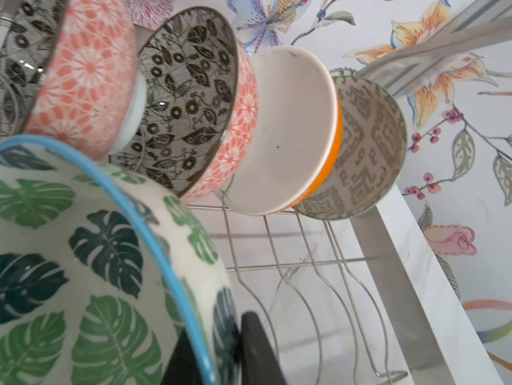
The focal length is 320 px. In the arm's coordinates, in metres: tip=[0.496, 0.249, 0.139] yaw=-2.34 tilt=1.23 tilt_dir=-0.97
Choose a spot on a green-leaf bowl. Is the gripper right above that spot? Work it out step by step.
Green-leaf bowl: at (73, 272)
Spot straight below the gripper: (166, 358)
Offset right in the picture: about -0.041 m
Offset up in the picture: about 0.028 m
Picture right, in the arm's axes = (cos(yaw), sin(yaw)) = (cos(-2.34), sin(-2.34)) = (-0.696, -0.718)
Picture up, in the arm's axes = (-sin(yaw), cos(yaw)) = (0.718, -0.696)
Move = offset right * picture right + offset up * picture up = -0.041 * (-0.696, -0.718) + 0.028 * (0.718, -0.696) = (0.049, 0.010) m
New position = tip + move = (0.496, 0.249) + (0.049, 0.010) = (0.545, 0.259) m
Distance to move = sqrt(0.049^2 + 0.010^2) = 0.050 m
Lined up (within 0.02 m)? 0.050 >= 0.02, so no
